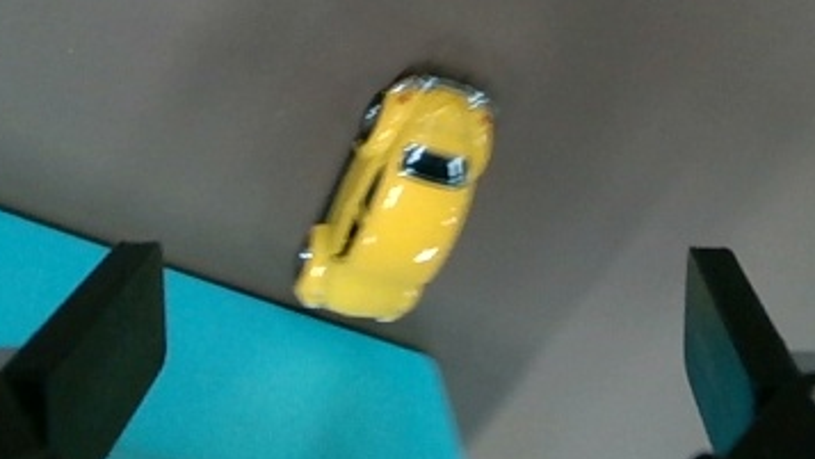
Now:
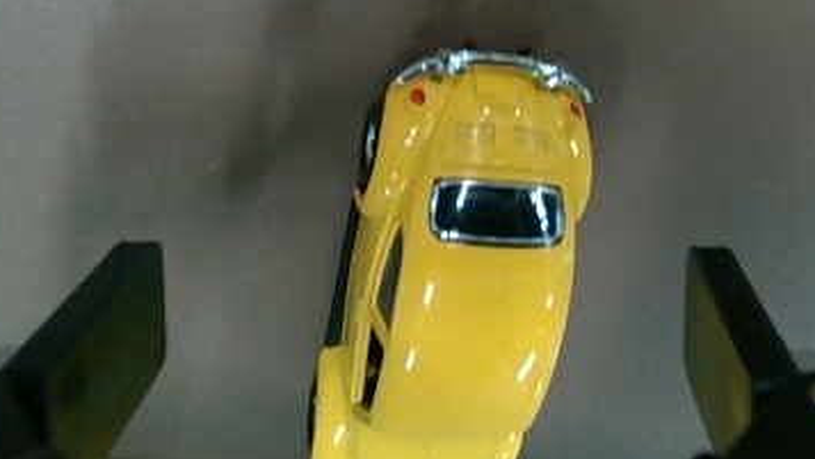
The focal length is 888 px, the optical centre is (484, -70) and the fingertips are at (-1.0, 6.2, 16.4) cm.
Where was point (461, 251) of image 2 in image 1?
[411, 184]
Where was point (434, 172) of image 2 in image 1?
[406, 140]
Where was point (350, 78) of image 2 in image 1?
[364, 80]
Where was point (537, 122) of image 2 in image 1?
[464, 123]
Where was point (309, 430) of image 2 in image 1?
[297, 269]
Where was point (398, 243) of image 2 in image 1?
[379, 174]
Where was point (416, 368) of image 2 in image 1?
[373, 243]
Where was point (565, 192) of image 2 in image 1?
[471, 162]
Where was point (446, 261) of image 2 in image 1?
[402, 188]
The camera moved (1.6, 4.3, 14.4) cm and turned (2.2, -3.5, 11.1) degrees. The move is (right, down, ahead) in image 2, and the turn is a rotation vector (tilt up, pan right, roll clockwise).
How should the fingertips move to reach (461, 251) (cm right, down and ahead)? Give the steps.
In image 1: (411, 184)
Lens distortion: small
Without the rotation = (411, 184) rotated by (-2.2, 3.5, -11.1) degrees = (519, 225)
Shift in x = 519 - 461 = 58 px
Pixels from centre = 519 - 484 = 35 px
Depth = (focal length * move right - pixels from centre * move ahead) / shift = (888 * 1.6 - 35 * 14.4) / 58 = (1420.8 - 504) / 58 = 916.8 / 58 = 15.8 cm
Right of the camera = (x - centre x) * depth / focal length = (461 - 484) * 15.8 / 888 = -0.4 cm
Down from the camera = (y - centre y) * depth / focal length = (251 - (-70)) * 15.8 / 888 = 5.7 cm
From the fingertips = (right, down, depth) - fingertips = (-0.4, 5.7, 15.8) - (-1.0, 6.2, 16.4) = (0.6, -0.5, -0.6) cm
Would closing now pinch that exact spot? yes
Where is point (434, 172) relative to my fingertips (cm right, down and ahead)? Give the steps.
In image 1: (406, 140)
Lens distortion: small
Without the rotation = (406, 140) rotated by (-2.2, 3.5, -11.1) degrees = (505, 182)
Shift in x = 505 - 434 = 71 px
Pixels from centre = 505 - 484 = 21 px
Depth = (focal length * move right - pixels from centre * move ahead) / shift = (888 * 1.6 - 21 * 14.4) / 71 = (1420.8 - 302.4) / 71 = 1118.4 / 71 = 15.8 cm
Right of the camera = (x - centre x) * depth / focal length = (434 - 484) * 15.8 / 888 = -0.9 cm
Down from the camera = (y - centre y) * depth / focal length = (172 - (-70)) * 15.8 / 888 = 4.3 cm
From the fingertips = (right, down, depth) - fingertips = (-0.9, 4.3, 15.8) - (-1.0, 6.2, 16.4) = (0.1, -1.9, -0.6) cm
Would closing now pinch that exact spot? no
